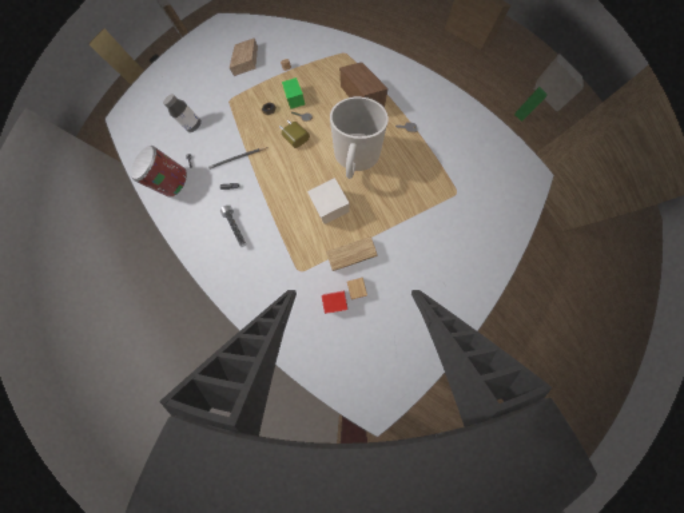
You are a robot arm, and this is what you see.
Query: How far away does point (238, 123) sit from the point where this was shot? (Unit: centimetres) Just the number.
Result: 38.5
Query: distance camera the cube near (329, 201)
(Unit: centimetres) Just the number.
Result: 31.4
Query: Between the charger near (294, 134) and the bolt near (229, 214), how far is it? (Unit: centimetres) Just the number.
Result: 18.0
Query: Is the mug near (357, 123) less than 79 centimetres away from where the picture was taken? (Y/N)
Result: Y
